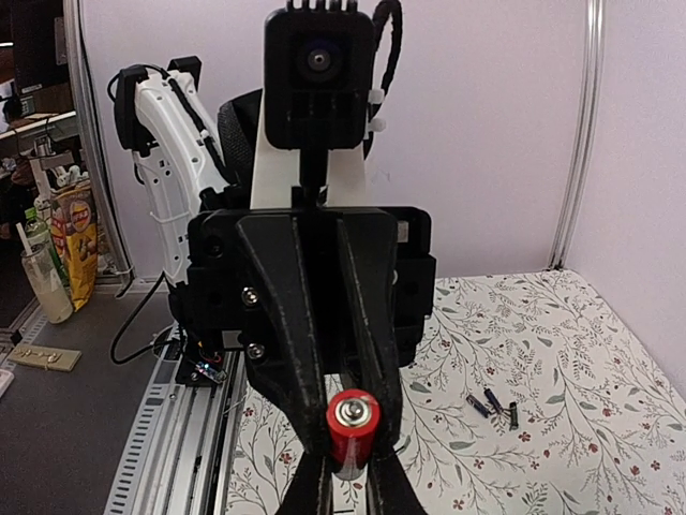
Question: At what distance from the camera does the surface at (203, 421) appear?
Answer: approx. 446 mm

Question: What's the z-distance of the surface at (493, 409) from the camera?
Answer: approx. 451 mm

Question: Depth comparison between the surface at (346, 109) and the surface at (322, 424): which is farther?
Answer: the surface at (346, 109)

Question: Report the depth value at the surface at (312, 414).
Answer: approx. 72 mm

